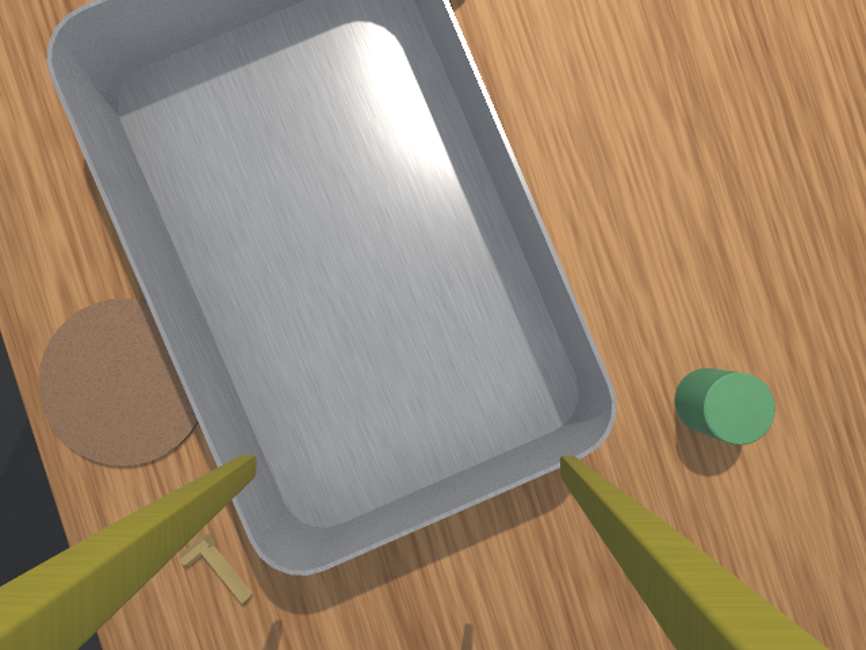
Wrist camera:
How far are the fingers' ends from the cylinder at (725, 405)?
21.0 cm
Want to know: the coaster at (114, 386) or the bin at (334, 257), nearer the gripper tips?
the bin
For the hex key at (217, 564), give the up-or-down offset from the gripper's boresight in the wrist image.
down: 10.2 cm
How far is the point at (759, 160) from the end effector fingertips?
30.2 cm
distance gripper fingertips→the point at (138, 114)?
28.3 cm
